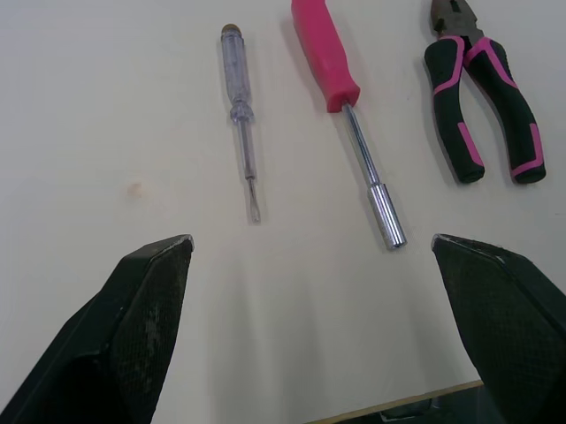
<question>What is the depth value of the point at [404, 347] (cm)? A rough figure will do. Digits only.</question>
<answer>16</answer>
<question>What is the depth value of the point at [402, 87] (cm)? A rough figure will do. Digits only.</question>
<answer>22</answer>
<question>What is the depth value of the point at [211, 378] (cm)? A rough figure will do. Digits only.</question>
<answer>15</answer>
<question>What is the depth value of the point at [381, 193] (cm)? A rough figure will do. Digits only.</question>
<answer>18</answer>
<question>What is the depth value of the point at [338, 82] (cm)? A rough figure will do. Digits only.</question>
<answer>20</answer>
